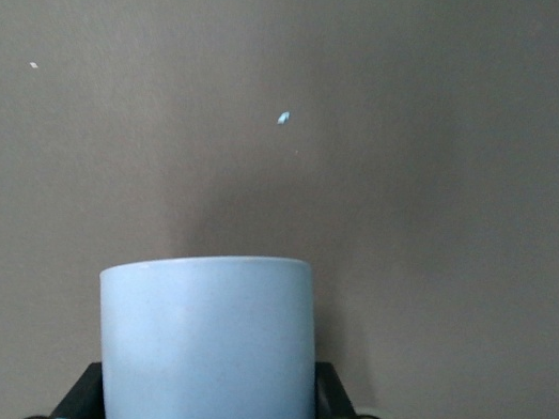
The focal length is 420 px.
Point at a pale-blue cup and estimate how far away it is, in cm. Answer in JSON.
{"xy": [208, 337], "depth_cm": 11.7}
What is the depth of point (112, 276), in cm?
12.7
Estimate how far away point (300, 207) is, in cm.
22.6
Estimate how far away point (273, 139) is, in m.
0.23
